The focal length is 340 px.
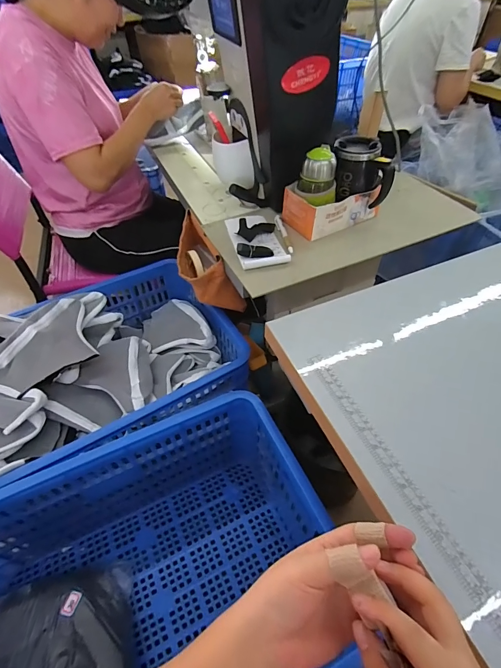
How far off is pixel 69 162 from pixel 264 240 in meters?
0.50

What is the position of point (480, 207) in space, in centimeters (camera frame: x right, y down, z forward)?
(89.3, -49.2, 133.5)

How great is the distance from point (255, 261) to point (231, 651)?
1.712ft

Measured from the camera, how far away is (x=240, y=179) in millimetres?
757

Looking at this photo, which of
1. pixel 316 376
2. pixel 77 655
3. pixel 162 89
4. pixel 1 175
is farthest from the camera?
pixel 1 175

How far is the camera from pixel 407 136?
136.8 cm

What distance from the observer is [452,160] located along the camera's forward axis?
121.9cm

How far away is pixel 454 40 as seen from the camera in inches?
46.38

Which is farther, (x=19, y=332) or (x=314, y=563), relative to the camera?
(x=19, y=332)

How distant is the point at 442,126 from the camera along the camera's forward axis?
1272 millimetres

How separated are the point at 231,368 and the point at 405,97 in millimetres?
1286

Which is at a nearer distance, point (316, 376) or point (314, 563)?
point (314, 563)

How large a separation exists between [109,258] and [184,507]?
27.71 inches

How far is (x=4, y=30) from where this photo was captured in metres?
0.72

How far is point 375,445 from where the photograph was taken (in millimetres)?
427

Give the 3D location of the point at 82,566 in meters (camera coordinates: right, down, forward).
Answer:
(-0.349, 0.482, 0.714)

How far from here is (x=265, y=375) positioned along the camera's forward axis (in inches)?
39.91

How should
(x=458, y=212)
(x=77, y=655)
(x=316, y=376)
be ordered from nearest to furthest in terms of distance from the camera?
1. (x=316, y=376)
2. (x=77, y=655)
3. (x=458, y=212)

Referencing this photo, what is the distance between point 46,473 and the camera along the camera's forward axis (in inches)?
22.18

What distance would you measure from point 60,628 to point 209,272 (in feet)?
2.21

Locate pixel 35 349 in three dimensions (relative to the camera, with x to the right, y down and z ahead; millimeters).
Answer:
(-440, 31, 704)

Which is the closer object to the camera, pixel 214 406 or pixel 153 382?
pixel 214 406

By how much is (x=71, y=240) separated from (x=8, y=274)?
3.299 feet
